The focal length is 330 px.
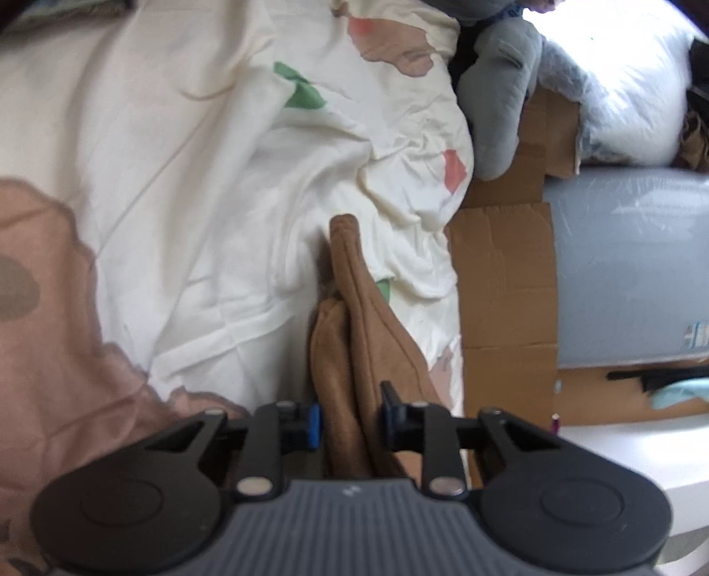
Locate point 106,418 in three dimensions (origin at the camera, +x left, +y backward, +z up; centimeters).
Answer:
(7.0, -6.9, -3.1)

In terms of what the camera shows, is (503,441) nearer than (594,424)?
Yes

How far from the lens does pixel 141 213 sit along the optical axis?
8.5cm

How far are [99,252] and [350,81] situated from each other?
0.702ft

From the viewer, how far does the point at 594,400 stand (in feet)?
2.51

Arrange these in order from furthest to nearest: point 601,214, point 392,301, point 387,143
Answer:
point 601,214
point 392,301
point 387,143

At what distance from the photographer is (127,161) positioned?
0.08 meters

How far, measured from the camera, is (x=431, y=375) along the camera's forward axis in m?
0.38

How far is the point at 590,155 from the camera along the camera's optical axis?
45.7 centimetres

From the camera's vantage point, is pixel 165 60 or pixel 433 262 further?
pixel 433 262

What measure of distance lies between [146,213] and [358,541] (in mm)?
106

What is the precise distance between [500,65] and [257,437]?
0.46 metres

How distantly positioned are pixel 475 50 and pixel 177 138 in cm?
43.8

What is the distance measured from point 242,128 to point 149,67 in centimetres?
4.8

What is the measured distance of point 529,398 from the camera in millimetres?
596

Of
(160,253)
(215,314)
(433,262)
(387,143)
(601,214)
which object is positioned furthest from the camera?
(601,214)

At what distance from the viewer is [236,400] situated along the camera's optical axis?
0.436 ft

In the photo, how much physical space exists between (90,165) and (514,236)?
2.187 feet

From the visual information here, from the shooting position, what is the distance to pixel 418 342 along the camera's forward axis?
34.7 centimetres

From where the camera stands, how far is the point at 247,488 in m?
0.06

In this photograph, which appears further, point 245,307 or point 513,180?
point 513,180

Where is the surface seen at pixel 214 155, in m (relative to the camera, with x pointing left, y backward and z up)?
(0.048, -0.097, 0.053)

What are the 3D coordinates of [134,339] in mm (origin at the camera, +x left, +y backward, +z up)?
(65, -81, -9)
